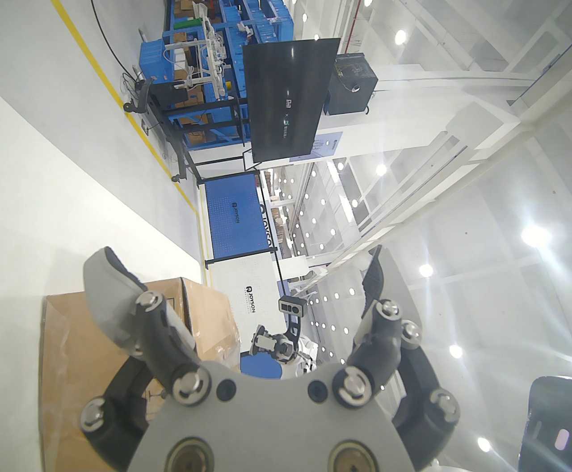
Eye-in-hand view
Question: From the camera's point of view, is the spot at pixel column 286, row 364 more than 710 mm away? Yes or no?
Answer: No

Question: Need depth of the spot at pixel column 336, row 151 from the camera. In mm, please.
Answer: 3606 mm

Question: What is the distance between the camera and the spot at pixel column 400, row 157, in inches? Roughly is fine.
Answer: 176 in

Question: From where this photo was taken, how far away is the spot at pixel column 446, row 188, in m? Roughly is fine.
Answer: 4.08 m

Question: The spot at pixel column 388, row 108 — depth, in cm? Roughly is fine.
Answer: 314 cm

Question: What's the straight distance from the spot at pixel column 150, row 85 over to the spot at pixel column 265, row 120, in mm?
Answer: 1112 mm

